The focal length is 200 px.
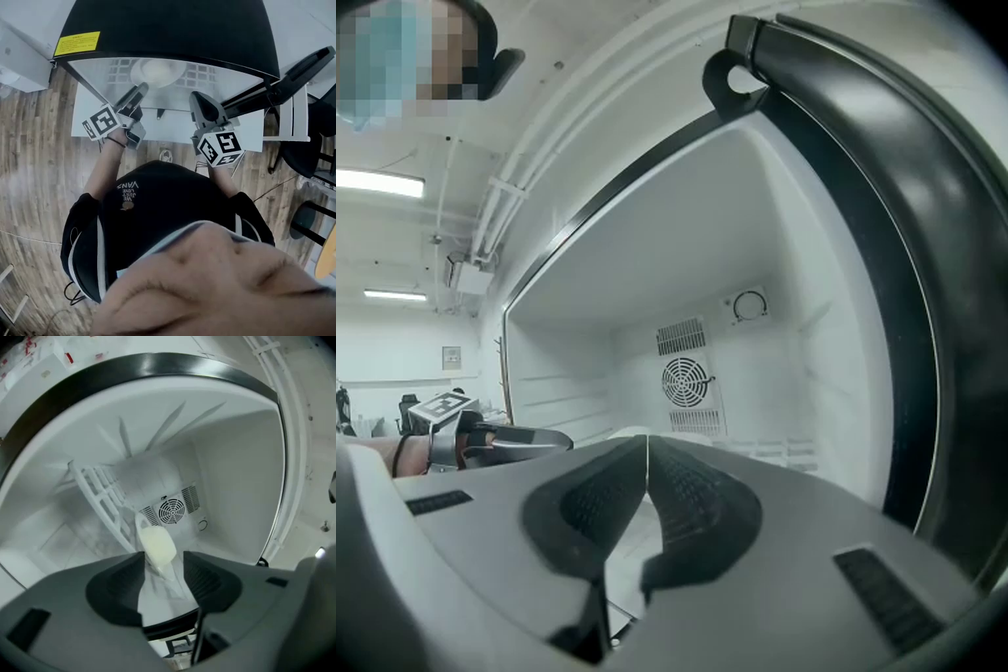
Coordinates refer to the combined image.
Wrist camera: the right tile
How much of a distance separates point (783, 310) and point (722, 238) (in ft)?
0.435

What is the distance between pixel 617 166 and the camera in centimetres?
115.4

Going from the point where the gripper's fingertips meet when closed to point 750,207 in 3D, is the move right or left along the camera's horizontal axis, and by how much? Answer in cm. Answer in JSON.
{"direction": "right", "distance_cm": 7.9}

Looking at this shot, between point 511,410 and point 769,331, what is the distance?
388 mm

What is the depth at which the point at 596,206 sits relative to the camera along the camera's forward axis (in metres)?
0.131

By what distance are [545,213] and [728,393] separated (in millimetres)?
2481

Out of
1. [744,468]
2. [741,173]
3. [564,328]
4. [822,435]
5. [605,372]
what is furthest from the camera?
[605,372]

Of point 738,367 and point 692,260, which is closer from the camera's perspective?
point 692,260

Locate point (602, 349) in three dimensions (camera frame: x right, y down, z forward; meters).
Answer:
(-0.146, 0.029, 0.394)

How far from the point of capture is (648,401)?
35.3 centimetres

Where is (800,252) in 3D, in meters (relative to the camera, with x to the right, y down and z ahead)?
(0.076, -0.048, 0.102)

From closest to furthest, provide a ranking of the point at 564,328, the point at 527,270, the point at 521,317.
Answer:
the point at 527,270
the point at 521,317
the point at 564,328

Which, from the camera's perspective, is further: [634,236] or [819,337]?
[634,236]

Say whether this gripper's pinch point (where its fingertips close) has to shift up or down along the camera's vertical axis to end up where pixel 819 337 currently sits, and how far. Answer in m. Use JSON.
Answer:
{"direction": "up", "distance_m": 0.053}

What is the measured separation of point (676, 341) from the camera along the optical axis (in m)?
0.329

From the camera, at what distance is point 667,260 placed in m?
0.199

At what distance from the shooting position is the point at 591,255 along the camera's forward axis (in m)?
0.168

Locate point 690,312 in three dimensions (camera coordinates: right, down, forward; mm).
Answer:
(31, -37, 316)

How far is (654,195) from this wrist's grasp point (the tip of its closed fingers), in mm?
151

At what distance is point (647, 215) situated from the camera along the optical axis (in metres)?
0.135

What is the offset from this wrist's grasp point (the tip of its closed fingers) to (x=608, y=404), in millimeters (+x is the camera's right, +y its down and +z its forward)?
(-110, 88, 274)

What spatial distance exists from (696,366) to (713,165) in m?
0.250

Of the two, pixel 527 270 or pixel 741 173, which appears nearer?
pixel 741 173

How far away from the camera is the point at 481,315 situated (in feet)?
10.503

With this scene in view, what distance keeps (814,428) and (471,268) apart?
3623 millimetres

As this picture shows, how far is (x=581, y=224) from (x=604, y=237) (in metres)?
0.022

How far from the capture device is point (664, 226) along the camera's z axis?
0.149m
